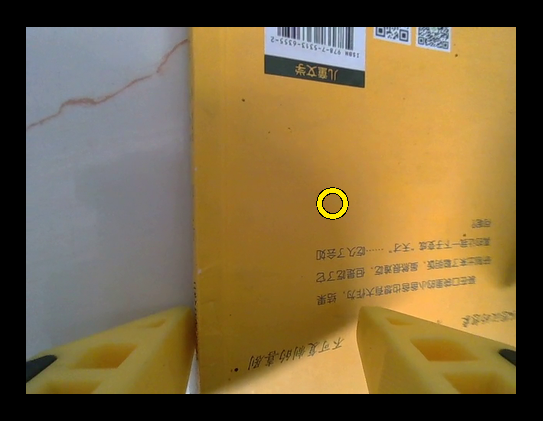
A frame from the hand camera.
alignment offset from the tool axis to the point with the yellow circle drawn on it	right: 0.02m / up: 0.03m
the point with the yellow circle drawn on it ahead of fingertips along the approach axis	0.02m
